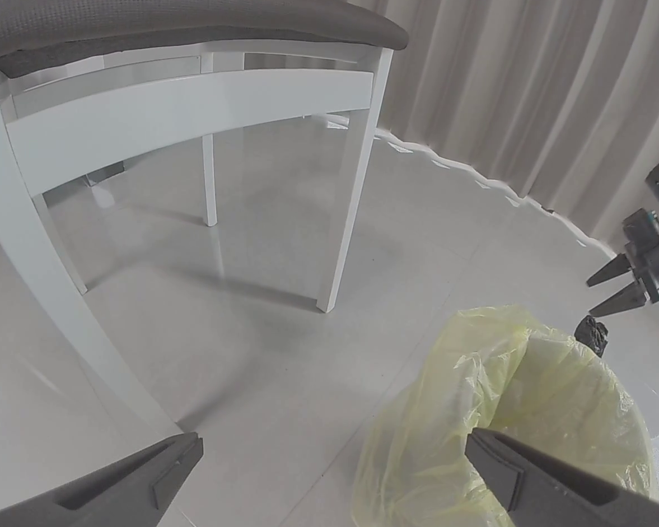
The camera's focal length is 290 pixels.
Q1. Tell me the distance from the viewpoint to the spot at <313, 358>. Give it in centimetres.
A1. 43.7 cm.

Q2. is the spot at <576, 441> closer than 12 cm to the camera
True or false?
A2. False.

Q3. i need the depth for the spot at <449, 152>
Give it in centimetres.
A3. 117.3 cm.

